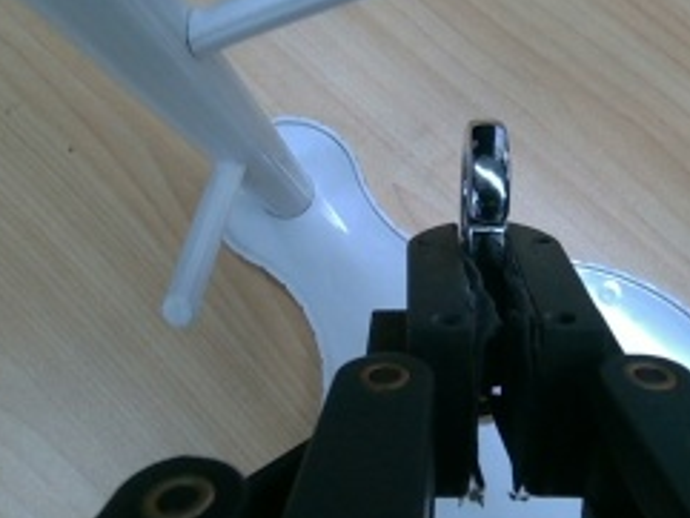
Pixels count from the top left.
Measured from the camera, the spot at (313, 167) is 9.3 in away.
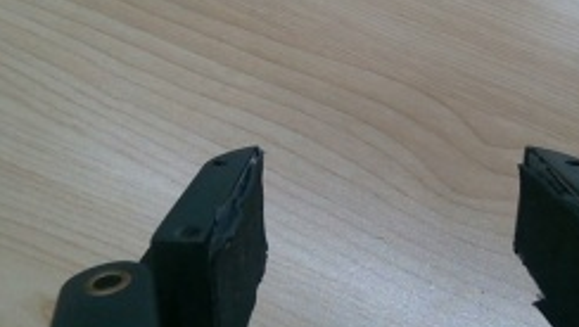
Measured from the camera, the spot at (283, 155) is 7.6 in away.
